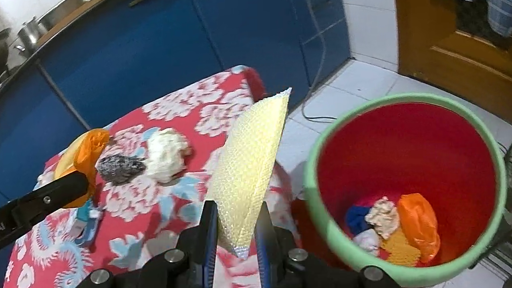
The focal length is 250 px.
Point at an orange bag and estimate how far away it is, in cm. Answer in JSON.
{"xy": [418, 222], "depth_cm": 32.2}
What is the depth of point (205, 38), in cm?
72.5
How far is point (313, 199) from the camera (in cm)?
22.7
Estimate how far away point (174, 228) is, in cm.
24.7
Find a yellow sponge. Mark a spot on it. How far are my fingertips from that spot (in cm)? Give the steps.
Where the fingertips would meet: at (237, 213), depth ≈ 12.9 cm
Yellow sponge: at (238, 183), depth ≈ 12.5 cm
Ahead = object depth - fingertip depth = 12.5 - 12.9 = -0.4 cm
Right of the fingertips ≈ 0.0 cm
Down from the fingertips ≈ -1.7 cm
Total distance = sqrt(ahead^2 + right^2 + down^2) = sqrt((-0.4)^2 + 0.0^2 + (-1.7)^2) = 1.7 cm
